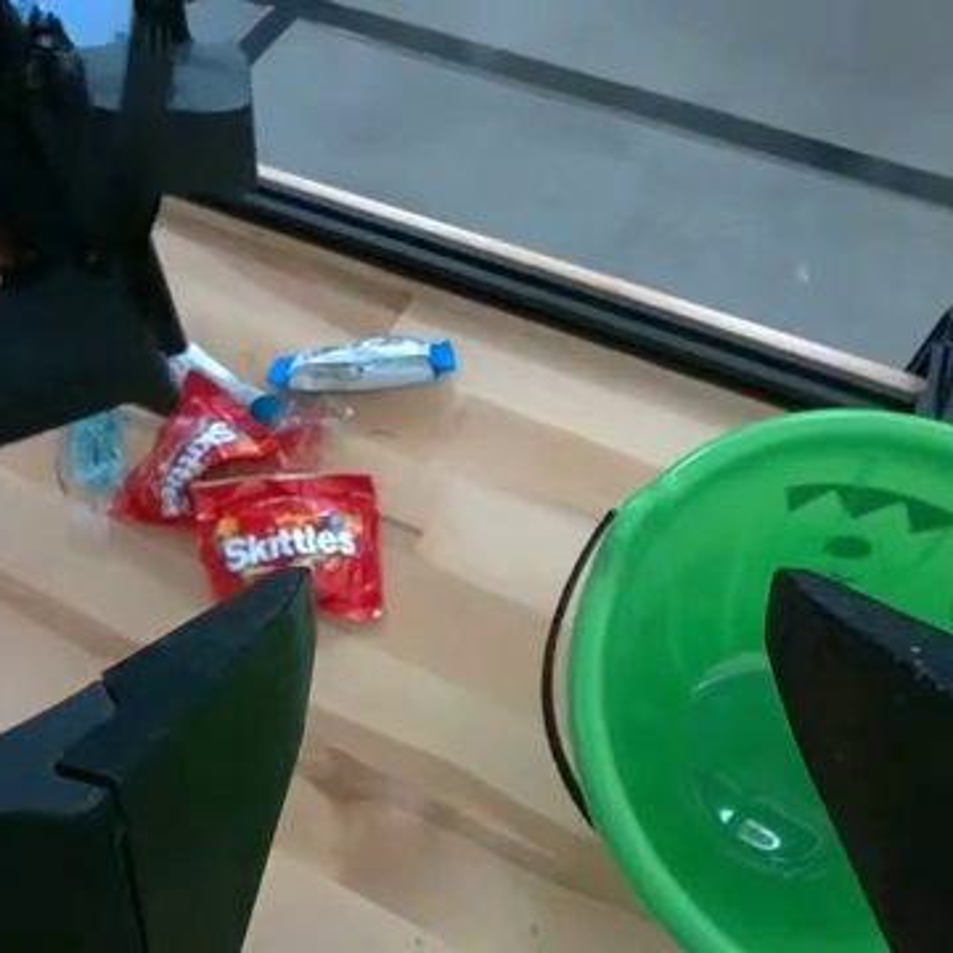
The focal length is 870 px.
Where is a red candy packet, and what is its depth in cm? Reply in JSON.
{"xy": [279, 520], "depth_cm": 38.3}
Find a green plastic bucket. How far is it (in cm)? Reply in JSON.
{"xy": [872, 499], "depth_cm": 28.0}
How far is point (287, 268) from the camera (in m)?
0.47
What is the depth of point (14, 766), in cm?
6.2
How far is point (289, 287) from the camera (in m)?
0.47
